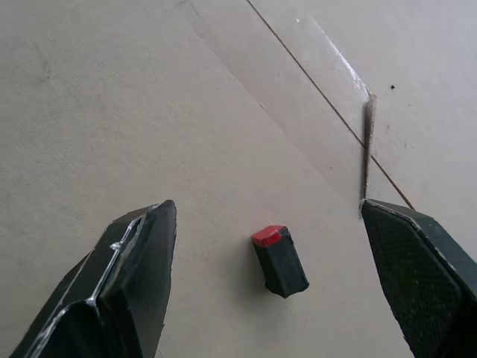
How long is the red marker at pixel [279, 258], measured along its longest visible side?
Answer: roughly 3.4 cm
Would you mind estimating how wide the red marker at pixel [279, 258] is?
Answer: roughly 1.9 cm
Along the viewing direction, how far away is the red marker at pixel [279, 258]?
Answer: roughly 13.9 cm
